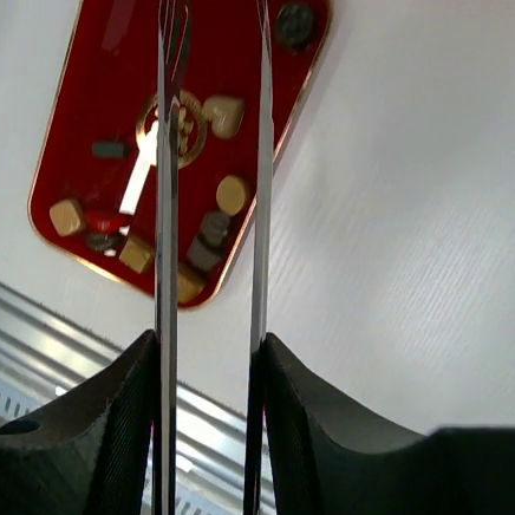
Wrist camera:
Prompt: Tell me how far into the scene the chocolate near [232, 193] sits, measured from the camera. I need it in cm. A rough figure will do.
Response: 32 cm

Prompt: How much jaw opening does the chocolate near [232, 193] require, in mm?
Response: 22 mm

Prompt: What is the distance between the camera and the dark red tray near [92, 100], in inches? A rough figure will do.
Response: 14 in

